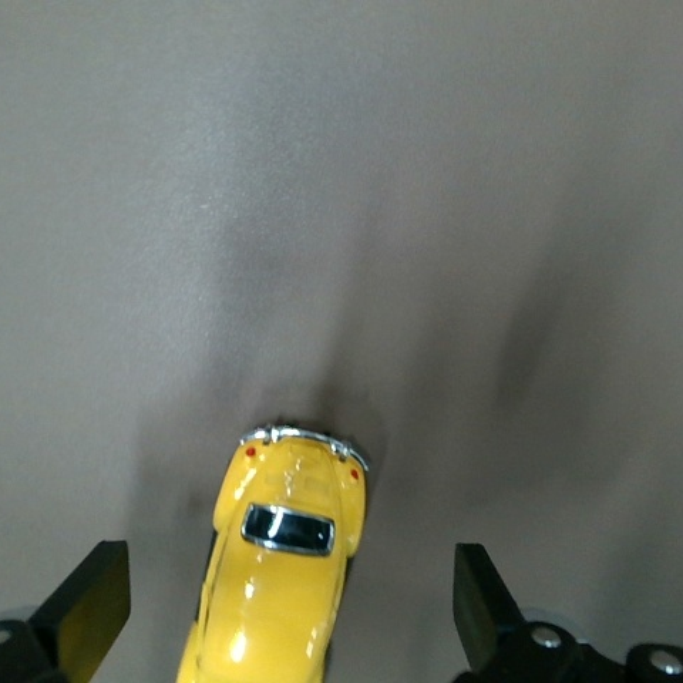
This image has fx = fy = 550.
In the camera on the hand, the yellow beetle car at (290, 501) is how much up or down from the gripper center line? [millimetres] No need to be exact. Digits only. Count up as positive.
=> 21
